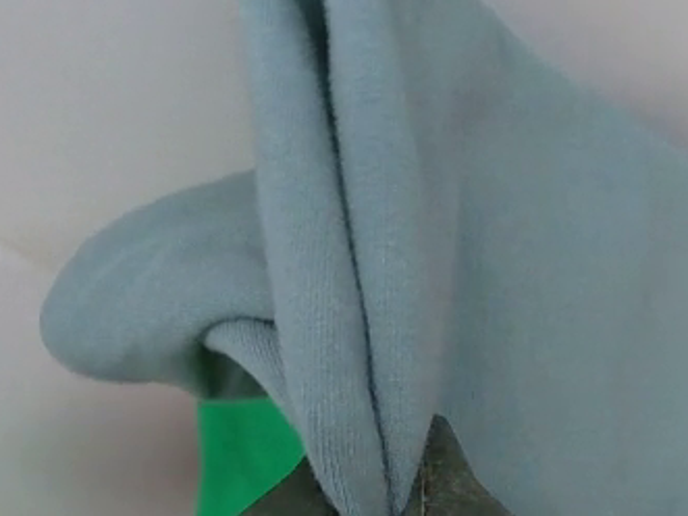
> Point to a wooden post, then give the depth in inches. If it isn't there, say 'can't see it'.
can't see it
